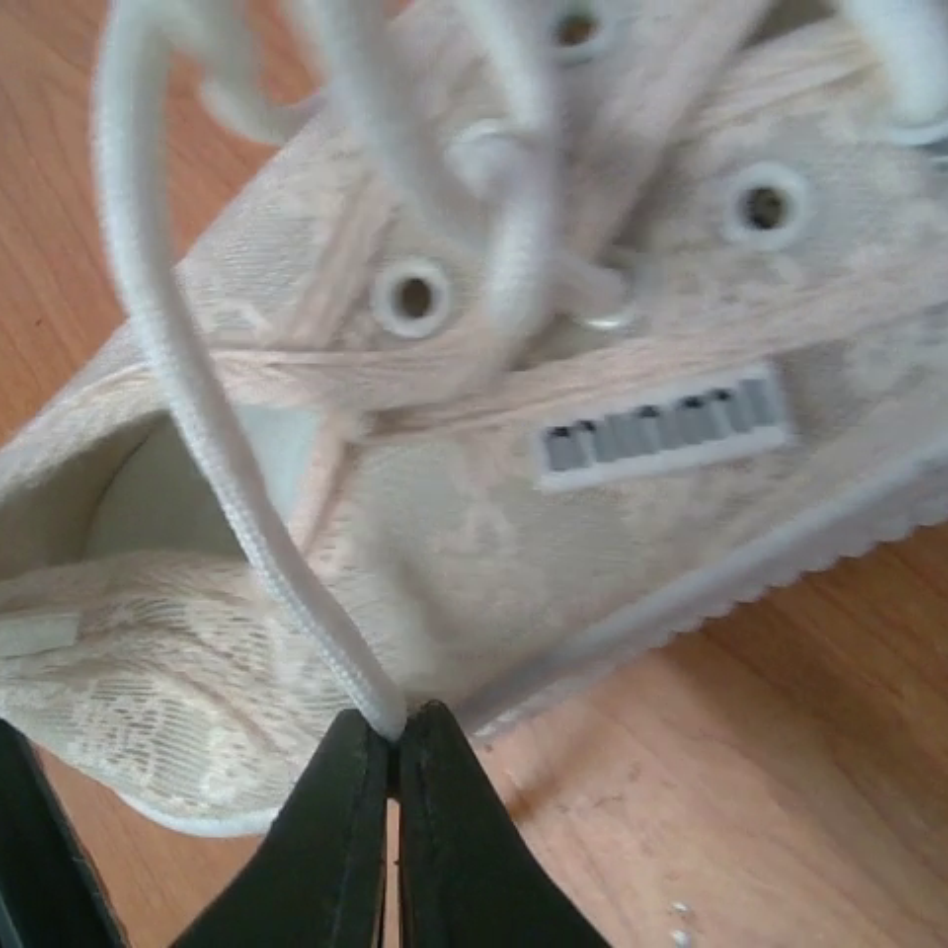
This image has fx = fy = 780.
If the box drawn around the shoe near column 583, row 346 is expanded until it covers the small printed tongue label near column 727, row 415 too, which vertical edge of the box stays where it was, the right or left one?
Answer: Left.
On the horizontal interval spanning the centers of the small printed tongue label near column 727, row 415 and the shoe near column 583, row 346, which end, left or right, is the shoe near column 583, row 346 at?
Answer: Left.
